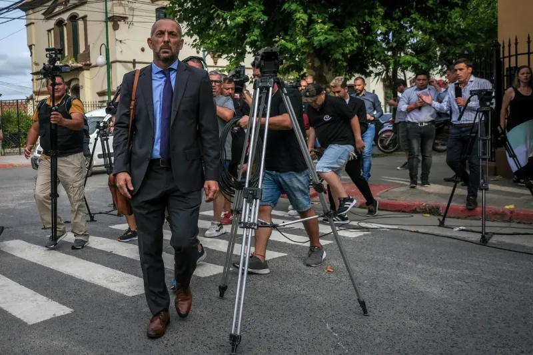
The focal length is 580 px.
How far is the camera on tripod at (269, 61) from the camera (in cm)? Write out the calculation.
Endpoints: (268, 47), (268, 75)
Actual size ≈ 20.8 cm
Apparent size = 75 - 47 = 28 px
Distance = focal length × actual size / apparent size = 580 × 20.8 / 28 = 430.9 cm
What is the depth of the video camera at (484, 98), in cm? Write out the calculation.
Endpoints: (471, 96), (494, 96)
Actual size ≈ 26.2 cm
Apparent size = 494 - 471 = 23 px
Distance = focal length × actual size / apparent size = 580 × 26.2 / 23 = 660.7 cm
